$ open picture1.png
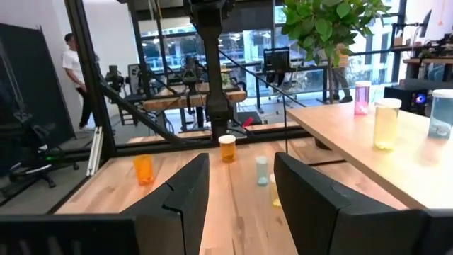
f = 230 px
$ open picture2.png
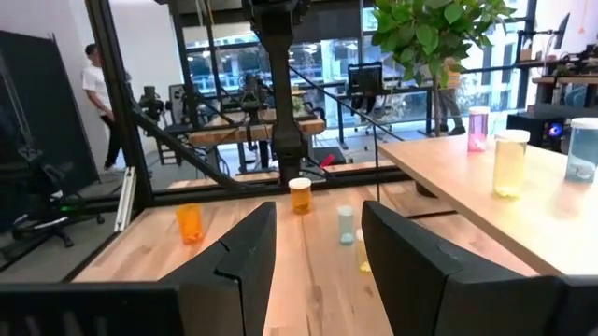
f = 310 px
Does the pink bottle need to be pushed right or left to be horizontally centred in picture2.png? left
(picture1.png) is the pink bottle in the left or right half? right
